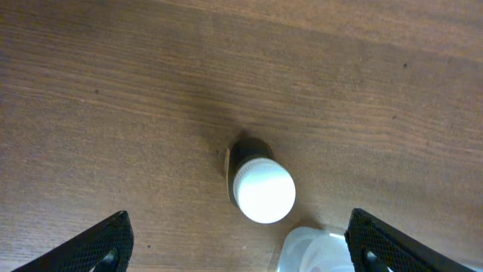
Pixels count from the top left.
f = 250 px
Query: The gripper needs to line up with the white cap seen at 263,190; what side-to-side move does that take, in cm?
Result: 1.1 to the right
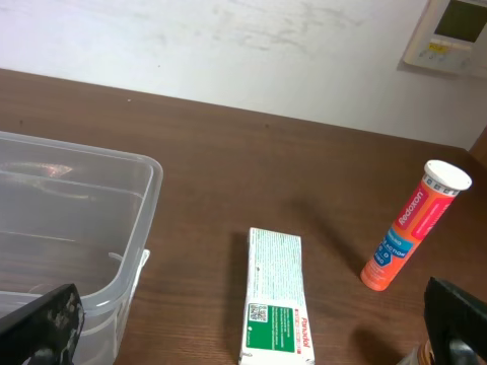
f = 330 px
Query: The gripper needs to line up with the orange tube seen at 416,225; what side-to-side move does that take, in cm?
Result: 14.7 to the right
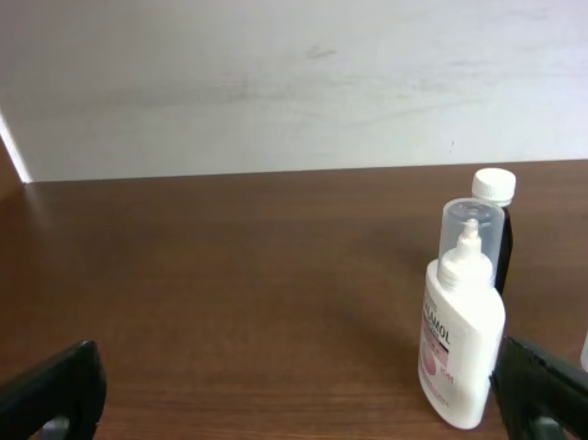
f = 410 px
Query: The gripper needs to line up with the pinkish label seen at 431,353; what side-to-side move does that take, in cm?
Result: 8.0 to the right
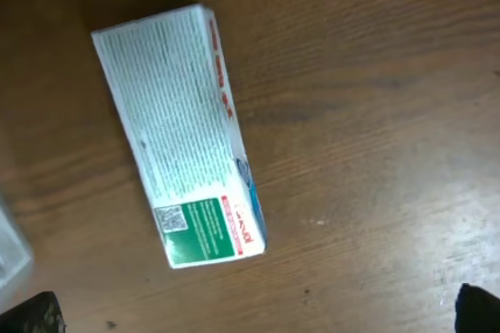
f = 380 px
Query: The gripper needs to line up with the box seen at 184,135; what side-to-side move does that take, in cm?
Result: 2.8 to the left
